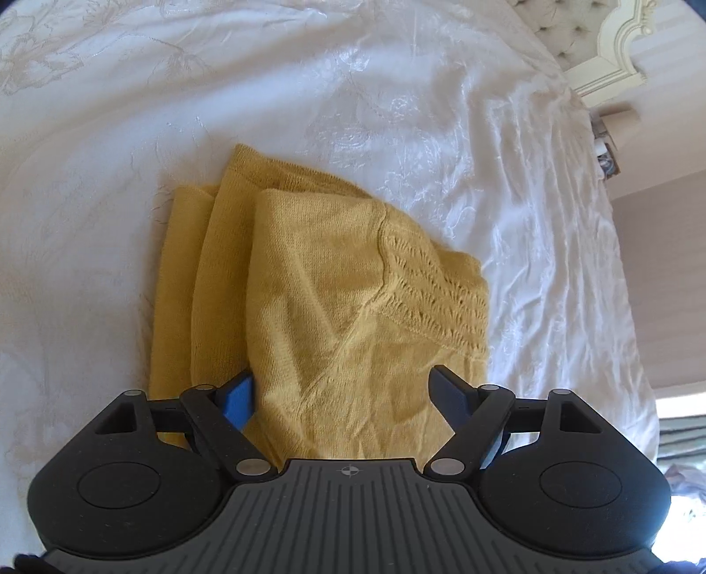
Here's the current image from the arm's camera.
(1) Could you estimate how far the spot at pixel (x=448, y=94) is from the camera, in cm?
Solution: 33.8
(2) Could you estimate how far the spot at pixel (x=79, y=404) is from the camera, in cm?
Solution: 10.4
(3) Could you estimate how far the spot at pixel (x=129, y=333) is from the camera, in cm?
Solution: 12.5
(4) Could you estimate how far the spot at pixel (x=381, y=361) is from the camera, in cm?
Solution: 19.1
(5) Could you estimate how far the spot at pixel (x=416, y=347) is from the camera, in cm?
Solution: 20.4
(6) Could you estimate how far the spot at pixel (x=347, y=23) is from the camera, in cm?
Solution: 24.8
